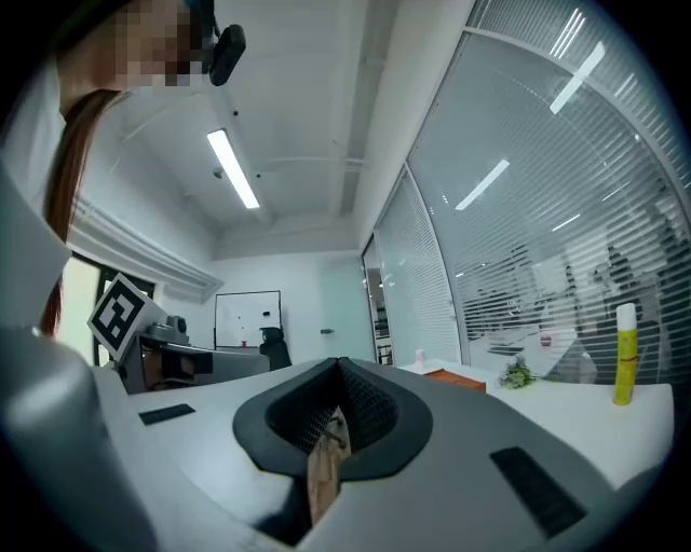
Question: How far back from the lens is the point at [249, 185]? Use metres. Just the number.
Answer: 1.74

Question: Checking: how far is the point at [282, 299] from my camera right now? Use metres. Just the number.
Answer: 2.80

Question: Estimate the real-world distance between the point at [325, 315] and the point at [252, 359]. Use metres. Just the number.
Answer: 2.69

Question: Can you measure the point at [249, 185] to the point at [320, 307]? Use metres. Just the number.
Answer: 2.14

Question: The point at [403, 155]: how much farther than the point at [252, 359]? Use metres. Just the number.
Answer: 1.07

Question: is the point at [410, 173] more distant from the lens than the point at [320, 307]
Answer: No.

Question: Along the viewing direction, how far away is the point at [325, 315]? Use metres. Just the number.
Answer: 2.76

